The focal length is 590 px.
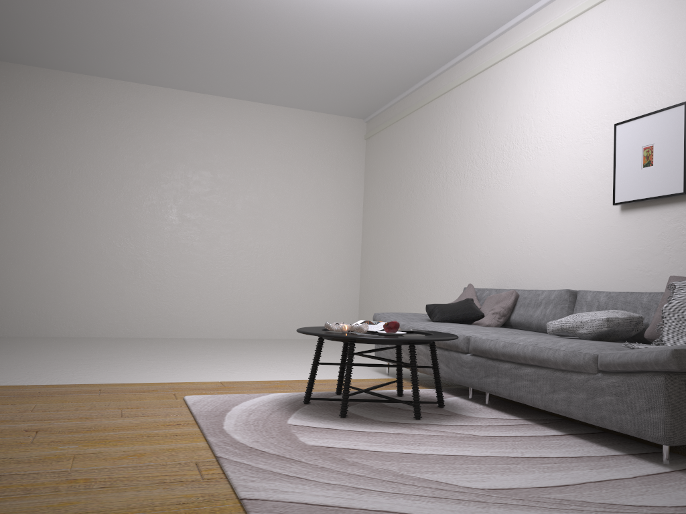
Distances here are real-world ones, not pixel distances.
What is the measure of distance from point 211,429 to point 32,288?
5367 mm

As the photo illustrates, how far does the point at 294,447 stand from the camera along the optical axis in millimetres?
2474

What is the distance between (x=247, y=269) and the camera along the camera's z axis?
797 centimetres

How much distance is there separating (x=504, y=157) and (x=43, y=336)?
563 centimetres

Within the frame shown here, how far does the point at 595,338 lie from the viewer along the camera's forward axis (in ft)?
10.8

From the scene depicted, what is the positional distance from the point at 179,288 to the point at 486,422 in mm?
5453

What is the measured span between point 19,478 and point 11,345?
474 centimetres

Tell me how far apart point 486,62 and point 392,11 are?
1095 millimetres

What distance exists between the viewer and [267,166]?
26.7 ft

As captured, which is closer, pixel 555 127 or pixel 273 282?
pixel 555 127

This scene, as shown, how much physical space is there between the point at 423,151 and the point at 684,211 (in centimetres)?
368

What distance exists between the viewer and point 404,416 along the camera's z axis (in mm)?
3188

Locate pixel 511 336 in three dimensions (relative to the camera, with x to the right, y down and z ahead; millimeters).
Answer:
(863, 469, 3538)

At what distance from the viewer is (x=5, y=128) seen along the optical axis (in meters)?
6.95

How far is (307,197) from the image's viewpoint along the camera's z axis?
8.34 metres

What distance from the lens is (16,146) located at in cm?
699

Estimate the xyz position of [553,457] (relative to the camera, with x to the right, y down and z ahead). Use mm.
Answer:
(780, 837, 2483)

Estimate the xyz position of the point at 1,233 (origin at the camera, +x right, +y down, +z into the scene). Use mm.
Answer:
(-4242, -284, 6897)

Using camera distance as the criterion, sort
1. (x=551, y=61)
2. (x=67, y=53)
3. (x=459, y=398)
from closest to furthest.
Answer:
1. (x=459, y=398)
2. (x=551, y=61)
3. (x=67, y=53)

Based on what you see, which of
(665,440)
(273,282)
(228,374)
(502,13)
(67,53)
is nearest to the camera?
(665,440)

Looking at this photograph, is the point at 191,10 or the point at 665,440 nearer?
the point at 665,440

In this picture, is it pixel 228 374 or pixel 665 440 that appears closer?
pixel 665 440

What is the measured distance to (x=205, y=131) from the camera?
7.83 m
